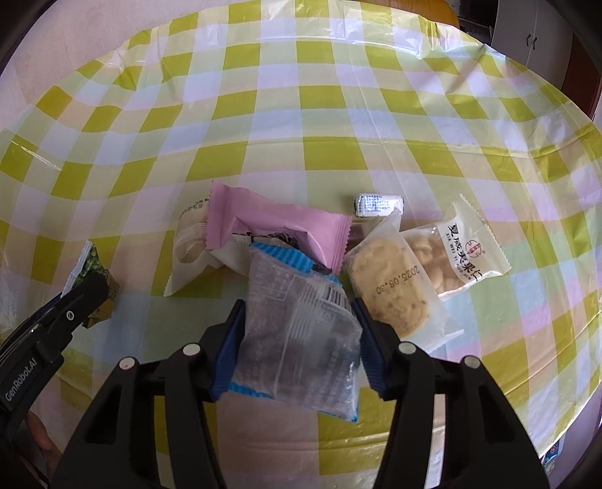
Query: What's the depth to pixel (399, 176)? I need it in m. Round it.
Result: 0.19 metres from the camera.
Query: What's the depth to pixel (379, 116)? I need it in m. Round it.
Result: I'd say 0.23 metres.
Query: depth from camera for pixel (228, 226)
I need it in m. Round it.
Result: Roughly 0.12 metres.
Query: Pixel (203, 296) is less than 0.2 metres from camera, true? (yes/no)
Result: yes
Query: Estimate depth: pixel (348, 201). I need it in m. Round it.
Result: Somewhere near 0.17 metres.
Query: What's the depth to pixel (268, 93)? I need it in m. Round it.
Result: It's 0.26 metres away.
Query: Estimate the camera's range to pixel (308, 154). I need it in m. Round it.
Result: 0.20 metres or so.
